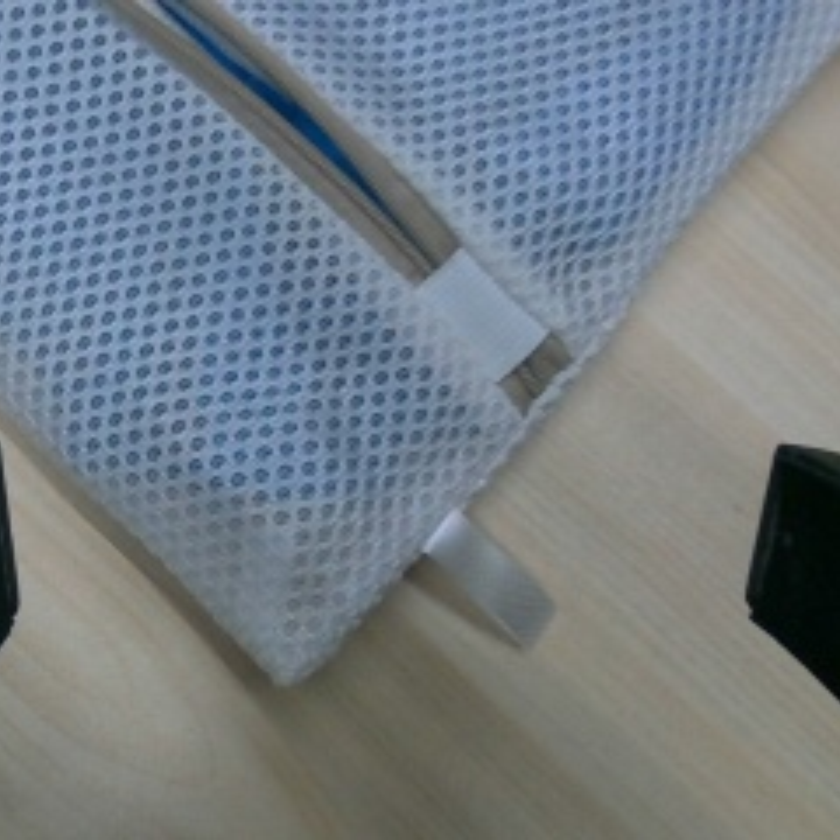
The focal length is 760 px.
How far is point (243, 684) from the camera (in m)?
0.15
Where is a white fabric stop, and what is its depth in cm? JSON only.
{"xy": [484, 316], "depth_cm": 15.7}
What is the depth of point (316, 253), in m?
0.15
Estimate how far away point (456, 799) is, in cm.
15.0
